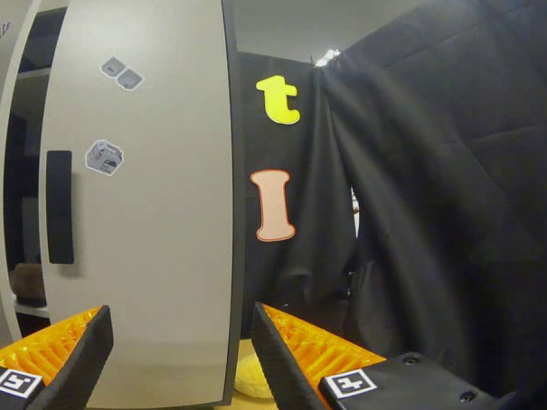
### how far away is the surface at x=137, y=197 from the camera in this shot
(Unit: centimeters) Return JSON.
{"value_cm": 29}

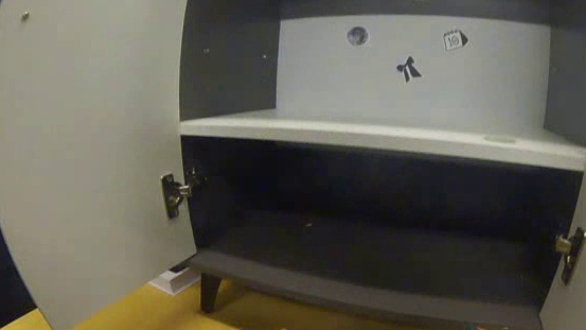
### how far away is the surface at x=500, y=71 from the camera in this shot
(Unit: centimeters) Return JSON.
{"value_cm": 45}

